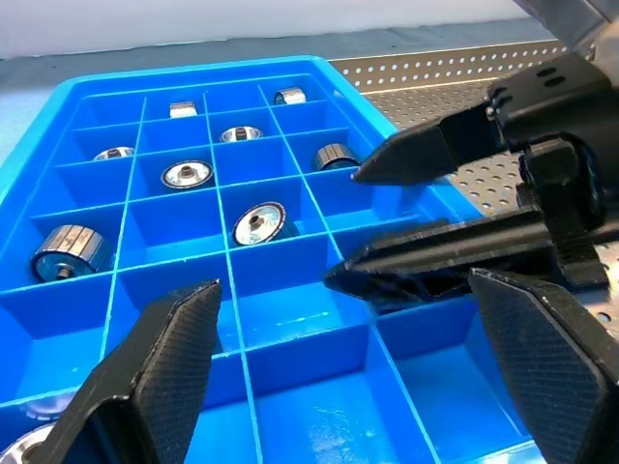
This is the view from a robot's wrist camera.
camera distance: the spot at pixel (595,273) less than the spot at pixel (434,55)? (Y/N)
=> Y
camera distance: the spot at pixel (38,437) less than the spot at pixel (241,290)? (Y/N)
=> Y
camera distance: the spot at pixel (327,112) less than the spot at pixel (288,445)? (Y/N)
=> N
